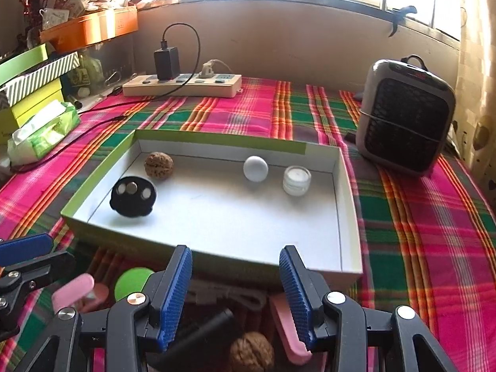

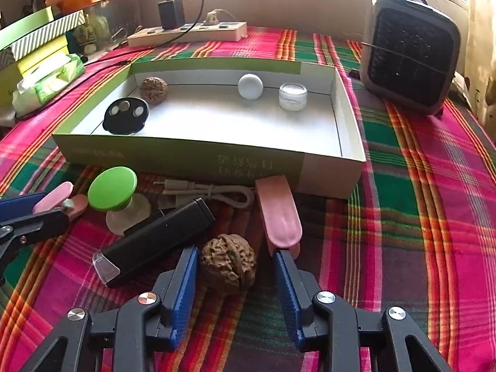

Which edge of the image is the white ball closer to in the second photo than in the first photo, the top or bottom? top
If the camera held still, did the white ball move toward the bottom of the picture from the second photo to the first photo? yes
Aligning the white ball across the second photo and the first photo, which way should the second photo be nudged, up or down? down
